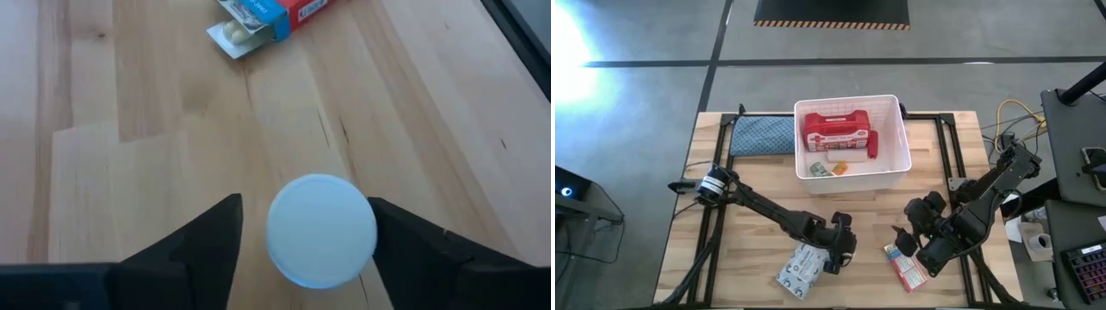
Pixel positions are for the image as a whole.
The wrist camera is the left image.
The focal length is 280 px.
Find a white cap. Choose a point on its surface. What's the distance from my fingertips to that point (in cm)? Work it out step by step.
Where the fingertips would meet: at (304, 207), depth ~ 11.0 cm
White cap: at (321, 229), depth ~ 11.1 cm
Ahead = object depth - fingertip depth = 11.1 - 11.0 = 0.1 cm
Right of the fingertips ~ 0.7 cm
Down from the fingertips ~ 0.9 cm
Total distance = sqrt(ahead**2 + right**2 + down**2) = sqrt(0.1**2 + 0.7**2 + 0.9**2) = 1.1 cm
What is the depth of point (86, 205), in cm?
18.4
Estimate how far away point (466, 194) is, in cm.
18.3
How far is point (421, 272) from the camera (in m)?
0.070
